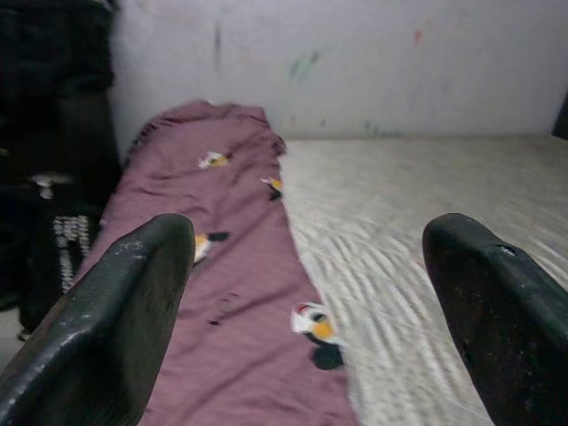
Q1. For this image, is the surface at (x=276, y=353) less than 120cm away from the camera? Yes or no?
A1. yes

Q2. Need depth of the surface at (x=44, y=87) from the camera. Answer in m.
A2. 0.860

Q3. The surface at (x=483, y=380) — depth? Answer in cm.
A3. 7.4

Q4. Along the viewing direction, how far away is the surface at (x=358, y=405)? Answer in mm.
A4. 473

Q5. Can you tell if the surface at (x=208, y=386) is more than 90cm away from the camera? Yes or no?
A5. no

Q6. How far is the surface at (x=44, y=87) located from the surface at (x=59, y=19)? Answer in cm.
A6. 15.7

